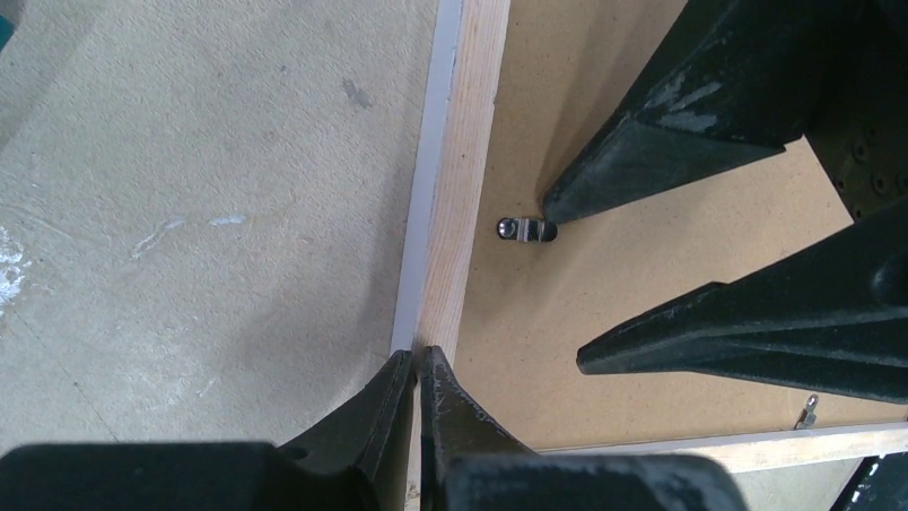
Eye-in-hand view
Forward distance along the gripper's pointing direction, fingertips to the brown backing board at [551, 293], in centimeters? Around 3.3 cm forward.
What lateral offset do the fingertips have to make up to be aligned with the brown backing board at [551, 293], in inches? Maybe 1.8 in right.
